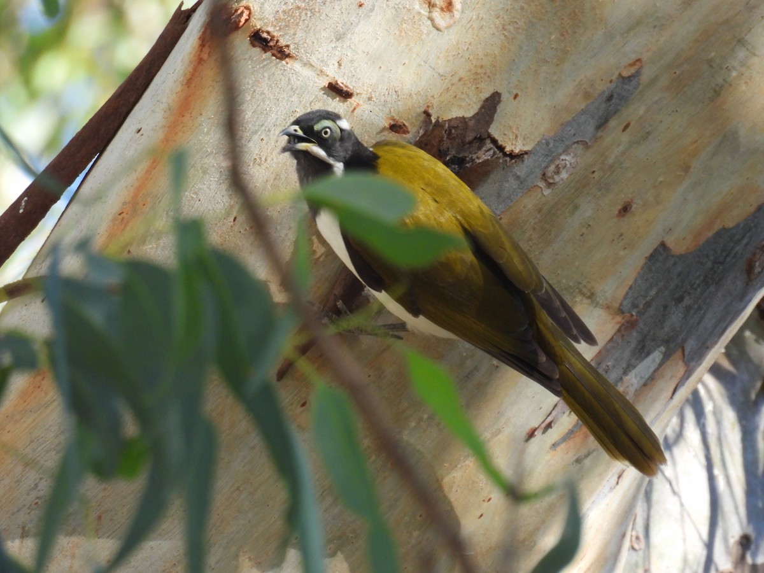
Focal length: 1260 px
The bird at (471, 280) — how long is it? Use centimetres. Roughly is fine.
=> Around 27 cm, longest side.
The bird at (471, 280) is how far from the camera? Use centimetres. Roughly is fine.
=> Depth: 69 cm.
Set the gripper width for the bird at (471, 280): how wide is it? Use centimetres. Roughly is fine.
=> roughly 7 cm
